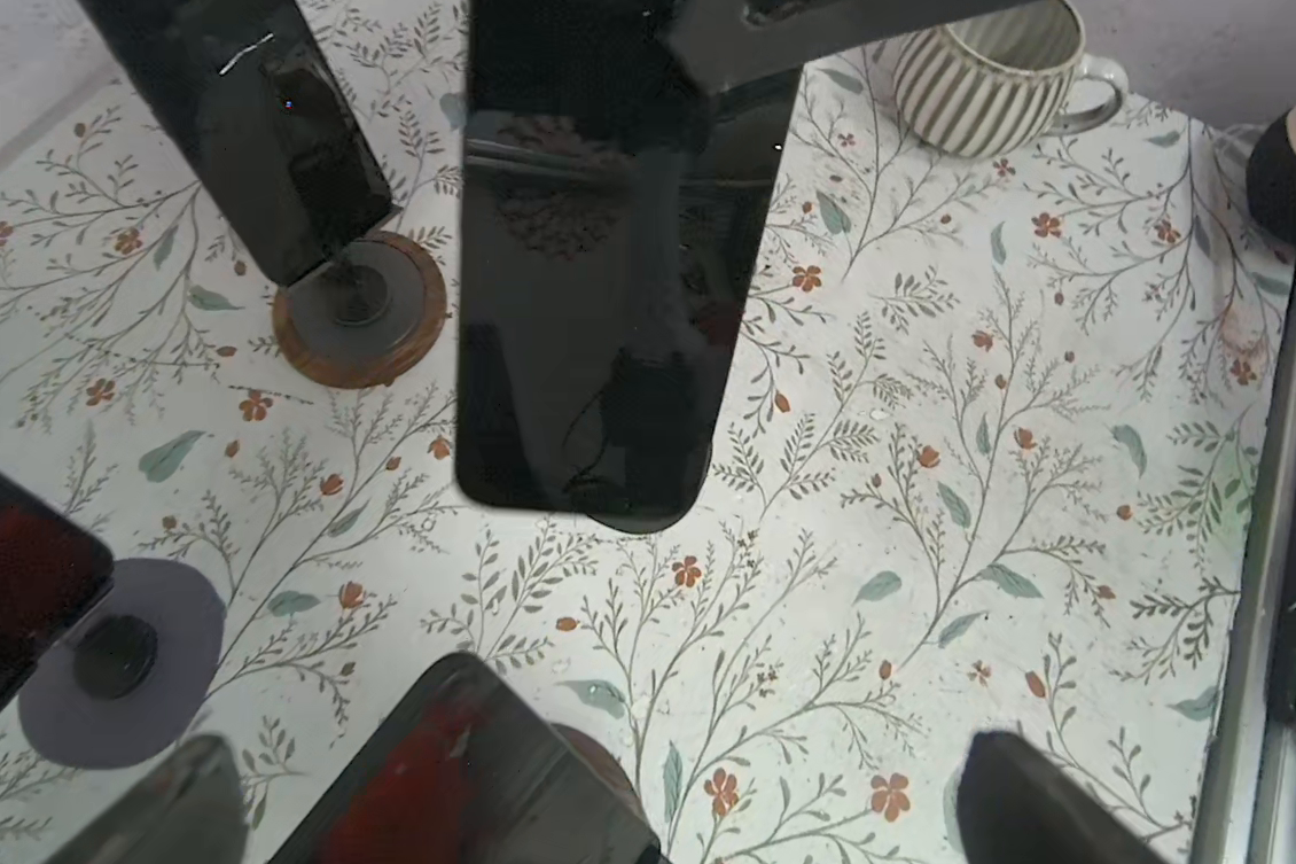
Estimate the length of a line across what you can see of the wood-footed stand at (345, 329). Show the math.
Physical span: about 9.1 cm
Opposite edges: (291, 365), (438, 269)
Span in the image = sqrt((438 - 291)^2 + (365 - 269)^2) = 176 px
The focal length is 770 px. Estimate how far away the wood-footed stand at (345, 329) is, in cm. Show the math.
Depth = focal length * physical span / span in the image = 770 * 9.1 / 176 = 39.8 cm
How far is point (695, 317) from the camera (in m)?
0.194
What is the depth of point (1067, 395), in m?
0.431
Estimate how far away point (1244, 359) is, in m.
0.447
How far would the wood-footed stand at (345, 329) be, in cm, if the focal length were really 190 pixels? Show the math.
Depth = focal length * physical span / span in the image = 190 * 9.1 / 176 = 9.8 cm
